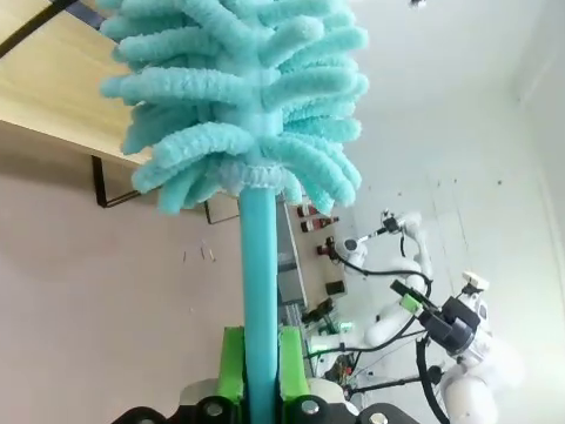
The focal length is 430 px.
**Question:** Say the depth of point column 506, row 100.
**Answer:** ~3.25 m

**Question:** depth of point column 155, row 334 relative to point column 11, row 75, how much more
**Answer:** ~0.38 m

**Question:** The duster at column 237, row 73 is how far from the camera?
**Answer:** ~0.11 m

**Question:** Please determine whether point column 468, row 256 is closer to the camera than point column 544, row 46. (yes/no)
**Answer:** No

